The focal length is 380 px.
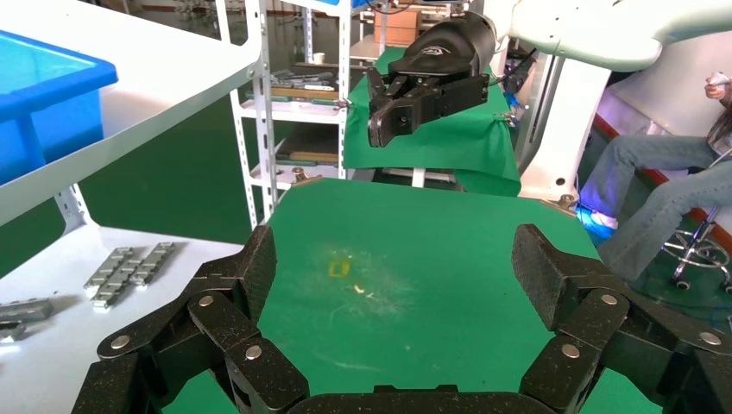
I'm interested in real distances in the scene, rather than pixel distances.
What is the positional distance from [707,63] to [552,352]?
9.472 ft

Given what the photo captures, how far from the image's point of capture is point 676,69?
91.83 inches

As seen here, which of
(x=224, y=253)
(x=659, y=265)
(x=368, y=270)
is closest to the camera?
(x=368, y=270)

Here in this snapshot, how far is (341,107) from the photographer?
1.300 meters

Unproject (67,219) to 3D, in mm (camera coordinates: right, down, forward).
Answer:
(-608, 16, 756)

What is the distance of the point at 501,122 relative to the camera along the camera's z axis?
3.889ft

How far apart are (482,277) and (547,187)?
1367 millimetres

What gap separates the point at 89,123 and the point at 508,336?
0.508m

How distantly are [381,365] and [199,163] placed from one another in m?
2.203

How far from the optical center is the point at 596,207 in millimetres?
1905

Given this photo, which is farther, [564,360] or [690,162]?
[690,162]

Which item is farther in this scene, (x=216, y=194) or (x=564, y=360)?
(x=216, y=194)

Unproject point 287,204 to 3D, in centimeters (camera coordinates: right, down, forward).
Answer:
(-14.7, -1.3, 70.1)

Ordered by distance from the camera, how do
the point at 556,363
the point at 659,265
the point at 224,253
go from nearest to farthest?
1. the point at 556,363
2. the point at 224,253
3. the point at 659,265

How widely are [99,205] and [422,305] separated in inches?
78.79

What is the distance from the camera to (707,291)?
1.743 metres

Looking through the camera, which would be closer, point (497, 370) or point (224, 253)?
point (497, 370)

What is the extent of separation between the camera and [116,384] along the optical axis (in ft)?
0.265

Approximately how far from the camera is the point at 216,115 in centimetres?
302.0

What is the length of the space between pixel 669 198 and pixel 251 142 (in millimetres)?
2227

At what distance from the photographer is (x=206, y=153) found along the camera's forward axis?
8.001ft

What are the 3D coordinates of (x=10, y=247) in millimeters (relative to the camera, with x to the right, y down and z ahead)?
(-1603, 159, 1677)

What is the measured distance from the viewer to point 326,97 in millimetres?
1457
